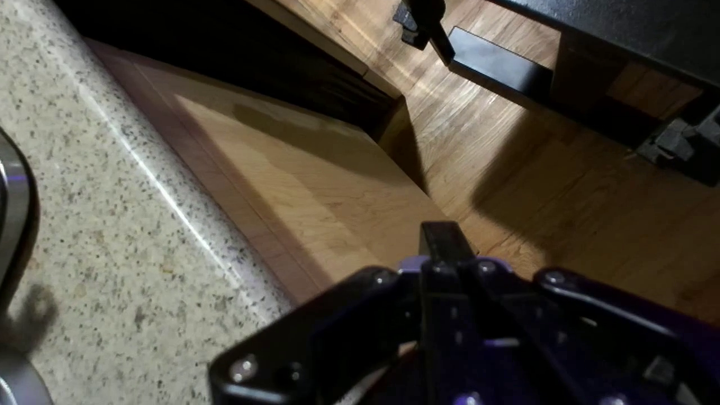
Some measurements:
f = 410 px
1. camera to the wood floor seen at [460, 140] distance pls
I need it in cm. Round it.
100
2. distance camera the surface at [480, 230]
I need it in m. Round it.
0.99
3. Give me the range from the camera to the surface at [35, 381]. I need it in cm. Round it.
30
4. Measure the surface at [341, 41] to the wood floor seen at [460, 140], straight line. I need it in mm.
428
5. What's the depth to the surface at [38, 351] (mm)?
302
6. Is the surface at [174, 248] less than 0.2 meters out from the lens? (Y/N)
N.
